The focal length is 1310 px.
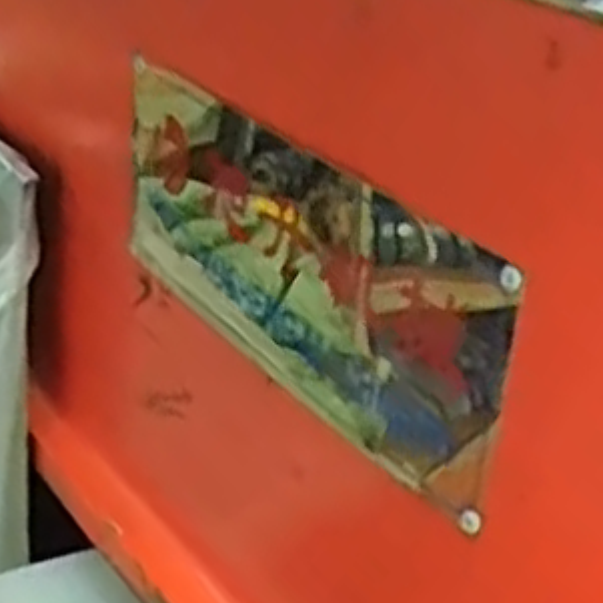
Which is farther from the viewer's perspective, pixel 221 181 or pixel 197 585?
pixel 197 585

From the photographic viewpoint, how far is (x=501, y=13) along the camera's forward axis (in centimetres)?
40.4

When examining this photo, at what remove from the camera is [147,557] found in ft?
2.206

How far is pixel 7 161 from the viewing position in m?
0.695

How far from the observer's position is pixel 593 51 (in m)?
0.371

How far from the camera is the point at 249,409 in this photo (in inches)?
23.60

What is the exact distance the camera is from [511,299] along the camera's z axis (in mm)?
421

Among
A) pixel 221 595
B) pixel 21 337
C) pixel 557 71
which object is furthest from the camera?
pixel 21 337

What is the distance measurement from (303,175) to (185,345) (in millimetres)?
159

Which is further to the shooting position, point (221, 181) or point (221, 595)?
point (221, 595)

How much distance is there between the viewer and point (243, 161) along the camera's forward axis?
54.4 centimetres

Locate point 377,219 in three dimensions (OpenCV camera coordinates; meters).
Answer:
(0.027, -0.030, 0.473)

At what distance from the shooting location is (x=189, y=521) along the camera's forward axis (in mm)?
651

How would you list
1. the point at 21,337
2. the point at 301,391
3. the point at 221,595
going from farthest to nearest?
the point at 21,337 > the point at 221,595 > the point at 301,391

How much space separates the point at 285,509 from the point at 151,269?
135 millimetres

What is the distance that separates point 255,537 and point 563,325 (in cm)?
24.3

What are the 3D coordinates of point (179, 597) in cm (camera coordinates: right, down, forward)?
(-6.0, 14.6, 64.5)

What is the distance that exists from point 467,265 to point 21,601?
388mm

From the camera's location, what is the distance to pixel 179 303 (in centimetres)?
63.1

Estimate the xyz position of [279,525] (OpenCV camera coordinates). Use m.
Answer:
(-0.010, 0.102, 0.594)

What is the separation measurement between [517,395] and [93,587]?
1.182 ft

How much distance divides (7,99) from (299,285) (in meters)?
0.336
